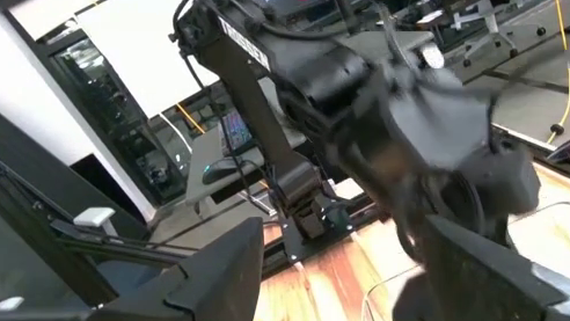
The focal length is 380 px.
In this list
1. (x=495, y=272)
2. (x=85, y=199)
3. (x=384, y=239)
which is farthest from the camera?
(x=85, y=199)

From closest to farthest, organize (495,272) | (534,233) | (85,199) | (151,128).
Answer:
(495,272) < (534,233) < (85,199) < (151,128)

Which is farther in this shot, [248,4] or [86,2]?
[86,2]

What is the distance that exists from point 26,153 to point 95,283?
108.73 inches

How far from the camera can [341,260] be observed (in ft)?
1.985

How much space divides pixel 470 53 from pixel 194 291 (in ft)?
12.802

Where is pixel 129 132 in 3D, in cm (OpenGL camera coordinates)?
(-141.7, 25.3, -353.3)

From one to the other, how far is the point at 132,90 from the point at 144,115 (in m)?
0.216

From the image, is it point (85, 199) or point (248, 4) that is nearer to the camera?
point (248, 4)

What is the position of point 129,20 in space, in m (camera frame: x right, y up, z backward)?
(-1.166, 1.054, -2.911)

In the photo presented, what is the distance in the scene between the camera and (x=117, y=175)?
3.431 m

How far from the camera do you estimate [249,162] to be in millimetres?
1004

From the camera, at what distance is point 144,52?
2995mm

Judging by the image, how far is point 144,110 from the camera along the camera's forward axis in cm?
314.5

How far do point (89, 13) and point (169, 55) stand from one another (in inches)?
23.84

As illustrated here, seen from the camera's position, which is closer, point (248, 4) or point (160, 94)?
point (248, 4)

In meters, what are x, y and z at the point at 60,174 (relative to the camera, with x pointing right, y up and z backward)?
(-1.737, -0.110, -3.025)

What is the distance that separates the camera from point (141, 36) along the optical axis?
2960 millimetres

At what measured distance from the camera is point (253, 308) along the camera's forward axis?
93 millimetres

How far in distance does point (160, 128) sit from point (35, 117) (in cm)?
93.5

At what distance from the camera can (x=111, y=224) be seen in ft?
5.675

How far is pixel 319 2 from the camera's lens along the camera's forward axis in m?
0.991

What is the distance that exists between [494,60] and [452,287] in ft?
12.236
